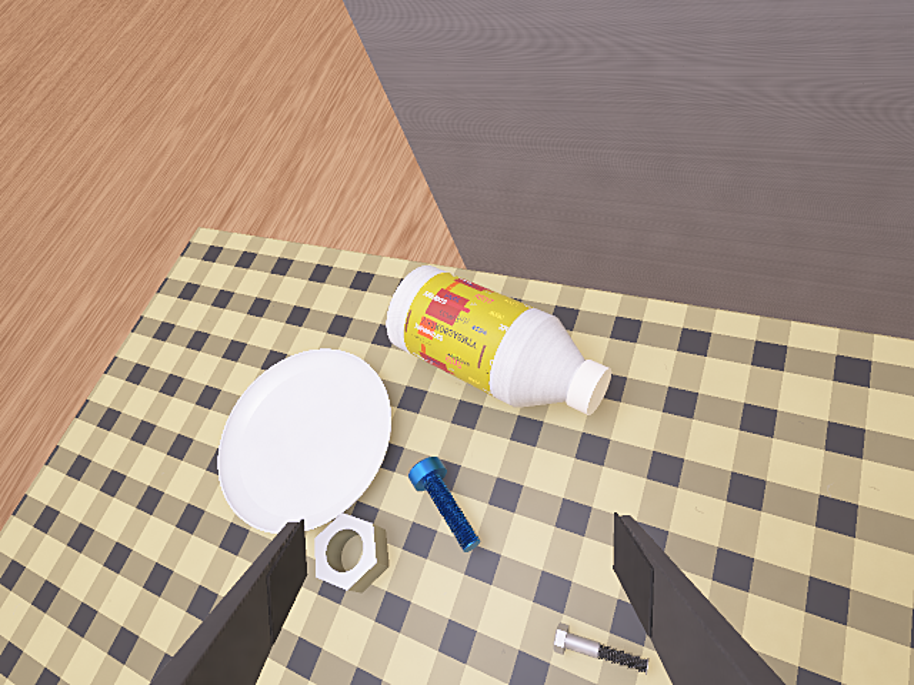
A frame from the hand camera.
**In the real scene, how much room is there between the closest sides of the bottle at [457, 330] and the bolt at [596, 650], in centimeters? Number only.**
11

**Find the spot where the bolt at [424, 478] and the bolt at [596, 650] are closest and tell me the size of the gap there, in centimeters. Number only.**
6

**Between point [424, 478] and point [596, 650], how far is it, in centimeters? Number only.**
13

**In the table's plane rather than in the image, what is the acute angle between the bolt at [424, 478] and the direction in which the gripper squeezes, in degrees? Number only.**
58

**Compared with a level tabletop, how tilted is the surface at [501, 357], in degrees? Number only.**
30

